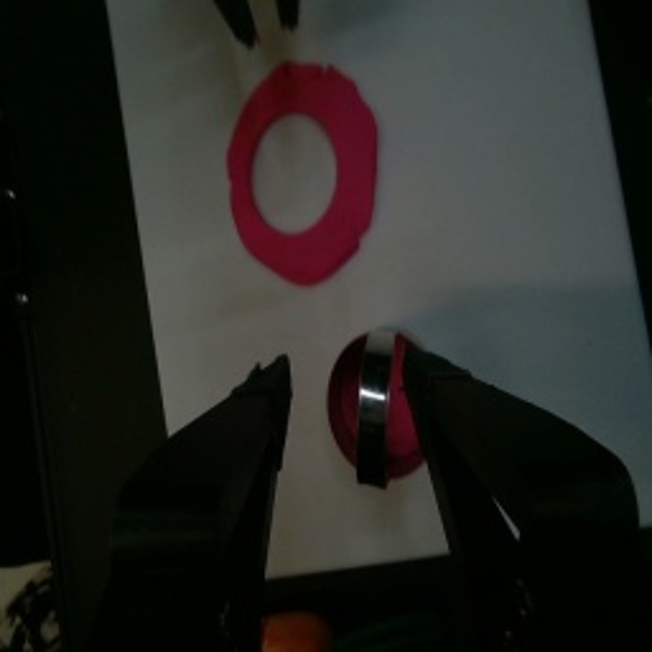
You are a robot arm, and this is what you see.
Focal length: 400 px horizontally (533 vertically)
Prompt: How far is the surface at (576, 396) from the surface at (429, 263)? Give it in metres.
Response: about 0.083 metres

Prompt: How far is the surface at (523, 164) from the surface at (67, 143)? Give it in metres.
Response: about 0.280 metres

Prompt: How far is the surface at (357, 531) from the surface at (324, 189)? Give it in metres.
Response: about 0.139 metres

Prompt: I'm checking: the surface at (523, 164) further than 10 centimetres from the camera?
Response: yes

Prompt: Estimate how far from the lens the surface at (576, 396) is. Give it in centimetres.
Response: about 18.5 centimetres

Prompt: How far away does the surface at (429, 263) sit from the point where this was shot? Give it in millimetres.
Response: about 201 millimetres

